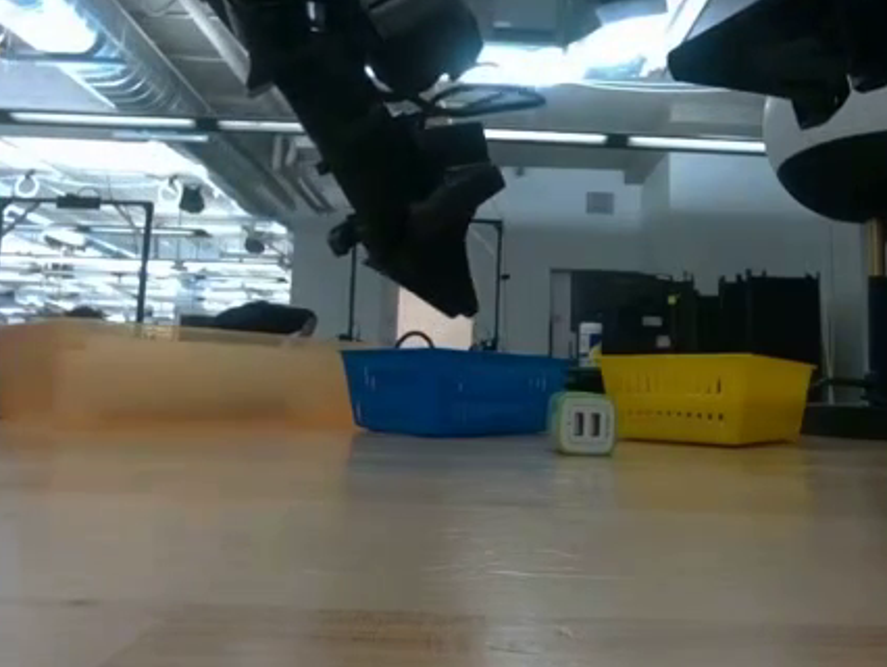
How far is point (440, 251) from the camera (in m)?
0.471
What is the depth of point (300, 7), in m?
0.432
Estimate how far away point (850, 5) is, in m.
0.284
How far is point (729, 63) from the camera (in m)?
0.316
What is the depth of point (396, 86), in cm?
48.1
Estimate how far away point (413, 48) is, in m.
0.443
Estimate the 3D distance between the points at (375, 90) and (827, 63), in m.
0.272
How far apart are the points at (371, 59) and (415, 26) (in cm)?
4.0
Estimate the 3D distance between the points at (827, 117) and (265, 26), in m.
0.343
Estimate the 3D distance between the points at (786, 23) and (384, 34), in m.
0.243
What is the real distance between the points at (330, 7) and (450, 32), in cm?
7.8
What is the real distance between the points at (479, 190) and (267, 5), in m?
0.180
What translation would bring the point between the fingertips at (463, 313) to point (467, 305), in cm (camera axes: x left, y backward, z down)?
-0.4, 1.7, -0.6
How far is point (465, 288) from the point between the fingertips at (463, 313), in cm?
2.8
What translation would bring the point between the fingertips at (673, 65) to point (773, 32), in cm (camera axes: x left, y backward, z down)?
-3.9, 2.2, -0.7
